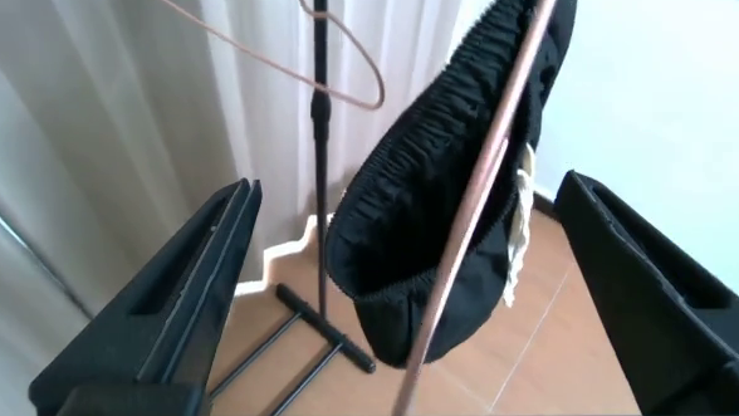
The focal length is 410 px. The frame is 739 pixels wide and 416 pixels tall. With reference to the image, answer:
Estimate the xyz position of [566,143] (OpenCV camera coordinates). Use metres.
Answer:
(0.731, -0.239, 1.498)

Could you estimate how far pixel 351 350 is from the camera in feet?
3.843

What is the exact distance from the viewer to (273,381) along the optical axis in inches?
44.54

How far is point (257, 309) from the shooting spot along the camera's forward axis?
126.1 centimetres

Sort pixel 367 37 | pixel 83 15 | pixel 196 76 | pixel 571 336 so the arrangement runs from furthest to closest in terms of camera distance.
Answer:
pixel 571 336 > pixel 367 37 > pixel 196 76 > pixel 83 15

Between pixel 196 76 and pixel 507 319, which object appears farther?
pixel 507 319

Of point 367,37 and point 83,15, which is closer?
point 83,15

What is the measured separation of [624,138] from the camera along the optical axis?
135.2 cm

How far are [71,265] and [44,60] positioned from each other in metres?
0.379

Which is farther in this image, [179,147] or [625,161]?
[625,161]

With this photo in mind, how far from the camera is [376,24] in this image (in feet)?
3.204

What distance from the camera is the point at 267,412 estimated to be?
1.081 m

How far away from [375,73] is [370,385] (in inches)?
33.60

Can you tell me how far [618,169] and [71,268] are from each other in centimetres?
160.1

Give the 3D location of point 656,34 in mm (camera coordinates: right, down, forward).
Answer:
(827, -500, 1146)

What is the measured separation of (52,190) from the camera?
0.653m

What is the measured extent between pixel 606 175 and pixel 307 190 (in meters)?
1.083

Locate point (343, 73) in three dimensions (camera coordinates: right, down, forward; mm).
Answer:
(-63, -330, 1002)

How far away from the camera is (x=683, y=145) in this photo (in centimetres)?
125.4

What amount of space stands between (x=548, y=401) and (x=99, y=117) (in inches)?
50.07

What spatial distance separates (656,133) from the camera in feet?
4.195

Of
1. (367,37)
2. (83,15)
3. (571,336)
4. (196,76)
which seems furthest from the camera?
(571,336)

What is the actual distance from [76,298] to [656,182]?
1674 mm
